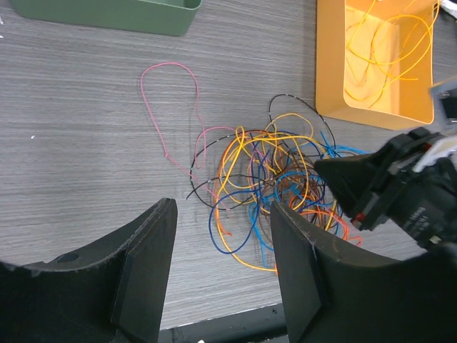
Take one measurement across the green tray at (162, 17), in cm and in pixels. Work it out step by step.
Physical size ≈ 16.8 cm
Opposite edges: (26, 17), (193, 17)
Size in the image = 193 - 26 = 167 px
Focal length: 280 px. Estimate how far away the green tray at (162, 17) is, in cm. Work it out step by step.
Distance = focal length × physical size / size in the image = 280 × 16.8 / 167 = 28.2 cm
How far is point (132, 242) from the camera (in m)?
0.087
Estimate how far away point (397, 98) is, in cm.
47.9
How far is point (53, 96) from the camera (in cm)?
28.6
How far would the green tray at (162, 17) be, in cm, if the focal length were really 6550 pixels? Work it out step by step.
Distance = focal length × physical size / size in the image = 6550 × 16.8 / 167 = 658.9 cm
